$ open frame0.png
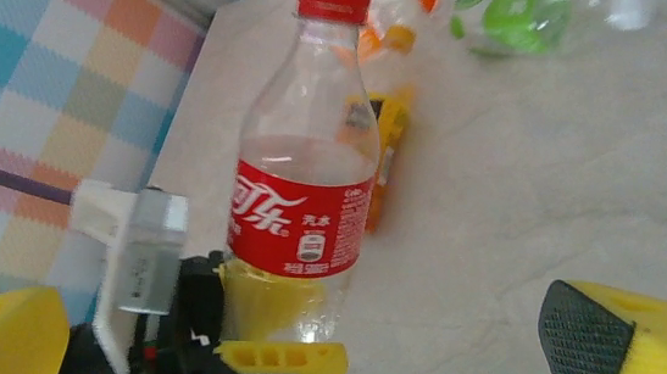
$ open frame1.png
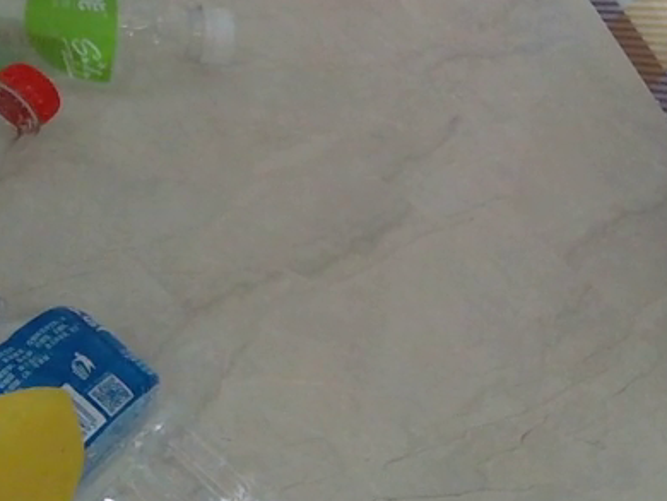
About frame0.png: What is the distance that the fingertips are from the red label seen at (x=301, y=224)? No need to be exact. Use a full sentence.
The distance from the fingertips to the red label seen at (x=301, y=224) is 11 centimeters.
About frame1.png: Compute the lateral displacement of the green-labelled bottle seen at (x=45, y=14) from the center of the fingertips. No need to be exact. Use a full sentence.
The side offset from the fingertips to the green-labelled bottle seen at (x=45, y=14) works out to 17 centimeters to the left.
